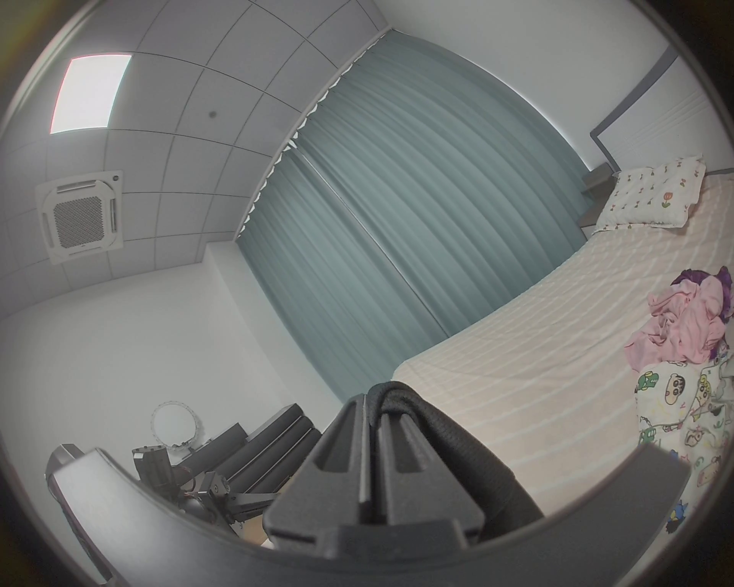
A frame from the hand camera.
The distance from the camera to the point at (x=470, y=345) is 36.6 in.
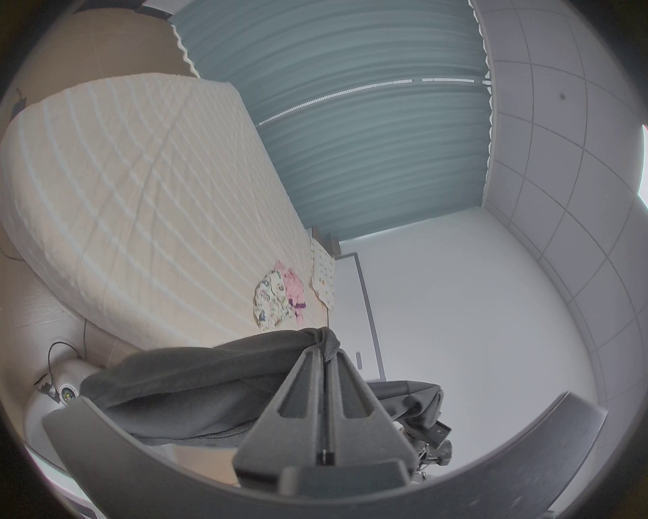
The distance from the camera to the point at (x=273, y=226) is 42.8 in.
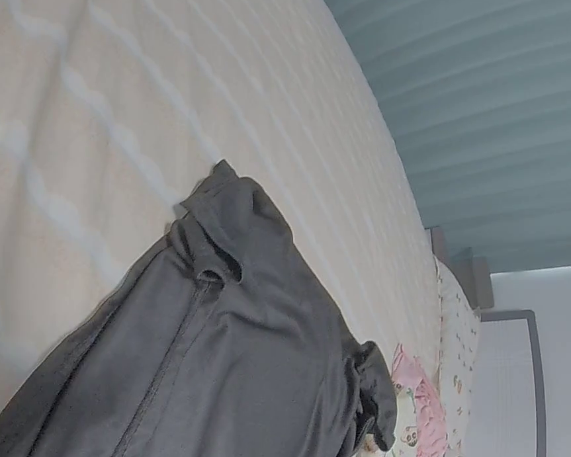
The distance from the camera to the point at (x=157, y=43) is 10.8 in.
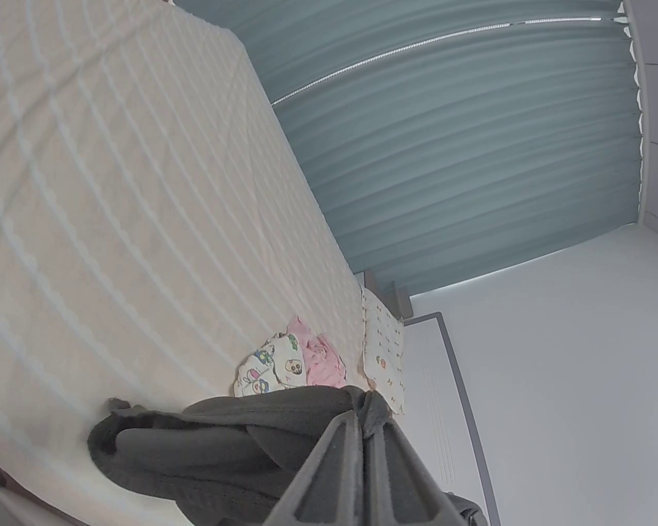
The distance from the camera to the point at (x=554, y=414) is 34.6 in.
